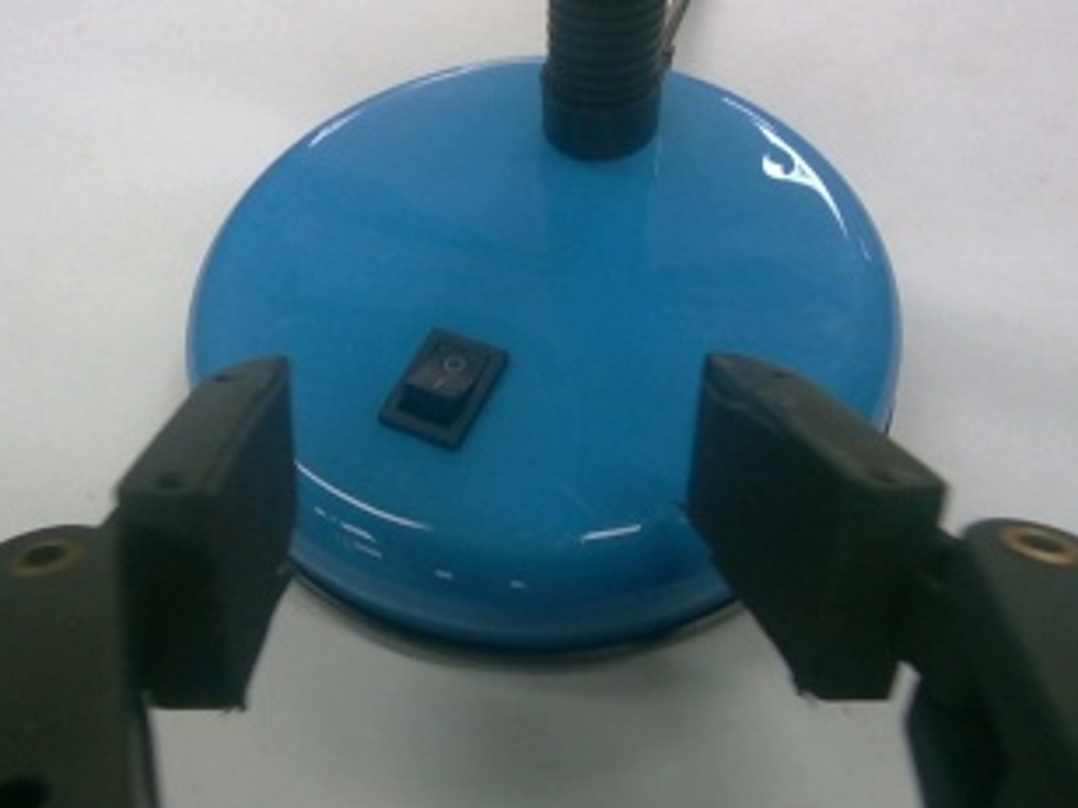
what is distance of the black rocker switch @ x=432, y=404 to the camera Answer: 128 millimeters.
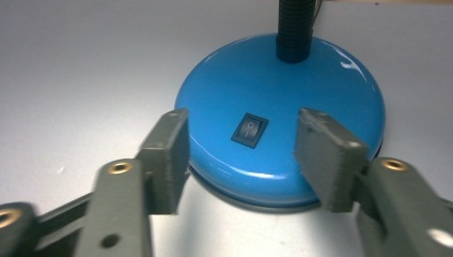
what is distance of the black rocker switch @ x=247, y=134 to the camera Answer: 137 millimeters.
